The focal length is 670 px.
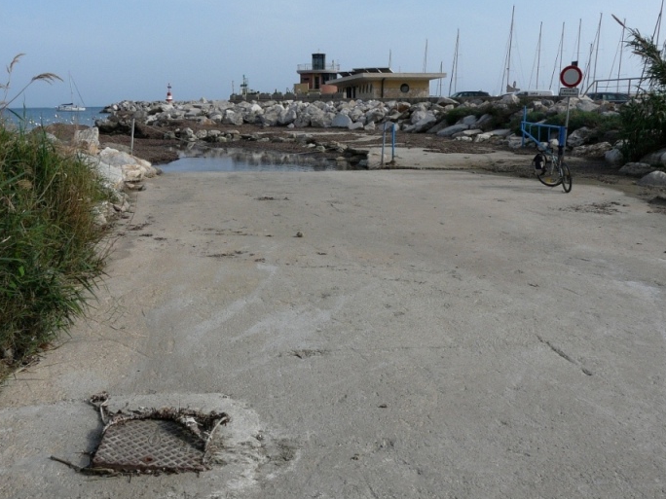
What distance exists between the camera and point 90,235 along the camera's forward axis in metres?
5.80

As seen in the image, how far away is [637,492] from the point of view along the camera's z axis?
301 cm

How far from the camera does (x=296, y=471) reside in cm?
311

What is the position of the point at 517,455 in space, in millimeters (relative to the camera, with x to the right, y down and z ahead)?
(887, 994, 3269)

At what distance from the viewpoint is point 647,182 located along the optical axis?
41.5ft

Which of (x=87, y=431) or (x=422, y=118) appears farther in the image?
(x=422, y=118)

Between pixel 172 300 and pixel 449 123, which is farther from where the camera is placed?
pixel 449 123

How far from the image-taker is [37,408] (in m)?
3.60

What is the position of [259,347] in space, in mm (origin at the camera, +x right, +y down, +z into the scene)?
(-499, 666, 4547)

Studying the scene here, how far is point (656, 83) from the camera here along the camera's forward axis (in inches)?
537

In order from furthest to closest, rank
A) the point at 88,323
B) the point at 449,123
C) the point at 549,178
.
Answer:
1. the point at 449,123
2. the point at 549,178
3. the point at 88,323

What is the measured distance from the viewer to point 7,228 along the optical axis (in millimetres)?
4058

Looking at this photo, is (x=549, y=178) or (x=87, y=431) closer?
(x=87, y=431)

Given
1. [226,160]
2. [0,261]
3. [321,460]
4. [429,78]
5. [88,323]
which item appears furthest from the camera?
[429,78]

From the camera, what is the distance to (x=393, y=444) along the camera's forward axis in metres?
3.35

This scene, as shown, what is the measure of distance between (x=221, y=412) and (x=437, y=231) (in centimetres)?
510

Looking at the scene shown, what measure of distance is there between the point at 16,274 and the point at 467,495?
291cm

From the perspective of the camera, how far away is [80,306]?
4.72 meters

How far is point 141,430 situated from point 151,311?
1.90 m

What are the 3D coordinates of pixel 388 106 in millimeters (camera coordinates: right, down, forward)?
(3381, -8667, 40744)

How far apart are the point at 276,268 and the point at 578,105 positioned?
80.3 ft

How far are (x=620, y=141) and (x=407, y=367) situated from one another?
49.5 ft

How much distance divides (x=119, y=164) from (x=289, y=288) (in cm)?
801
